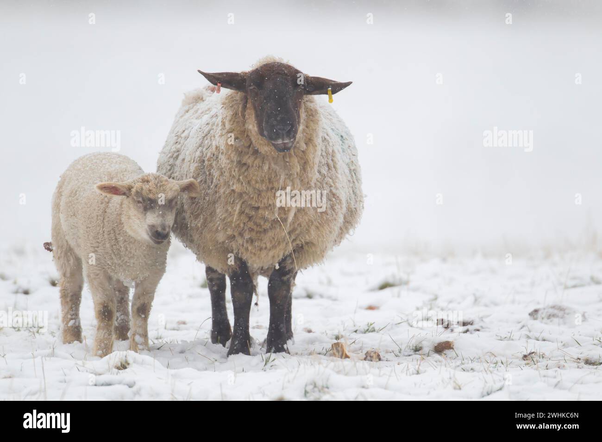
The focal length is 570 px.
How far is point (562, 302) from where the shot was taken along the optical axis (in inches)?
259

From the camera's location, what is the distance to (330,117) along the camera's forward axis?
5938 millimetres

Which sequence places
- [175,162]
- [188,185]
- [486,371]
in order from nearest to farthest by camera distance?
[486,371]
[188,185]
[175,162]

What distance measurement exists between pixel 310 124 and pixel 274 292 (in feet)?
4.84

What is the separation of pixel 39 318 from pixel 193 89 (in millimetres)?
3005

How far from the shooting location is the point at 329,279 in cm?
831

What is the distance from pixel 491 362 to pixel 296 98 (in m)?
2.53

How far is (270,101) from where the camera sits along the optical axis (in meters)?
4.47

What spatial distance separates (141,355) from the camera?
379 cm

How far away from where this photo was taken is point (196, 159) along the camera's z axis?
512 cm

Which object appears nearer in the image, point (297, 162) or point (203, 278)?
point (297, 162)

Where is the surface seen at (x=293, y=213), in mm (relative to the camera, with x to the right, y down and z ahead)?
(-60, -60, 4762)

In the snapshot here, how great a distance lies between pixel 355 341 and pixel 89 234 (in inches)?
96.6

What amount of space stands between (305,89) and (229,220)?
127 centimetres

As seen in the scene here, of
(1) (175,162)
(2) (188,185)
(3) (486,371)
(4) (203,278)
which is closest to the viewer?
(3) (486,371)

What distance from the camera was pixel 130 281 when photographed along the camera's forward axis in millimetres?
4812

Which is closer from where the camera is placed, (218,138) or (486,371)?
(486,371)

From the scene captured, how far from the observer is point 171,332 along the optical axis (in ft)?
19.0

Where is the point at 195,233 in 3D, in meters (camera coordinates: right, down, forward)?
(-0.92, 0.11, 4.98)

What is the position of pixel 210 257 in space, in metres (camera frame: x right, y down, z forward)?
(-0.78, 0.31, 4.94)

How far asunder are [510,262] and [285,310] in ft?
17.6

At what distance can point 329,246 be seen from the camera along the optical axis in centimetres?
524

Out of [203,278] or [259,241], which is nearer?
[259,241]
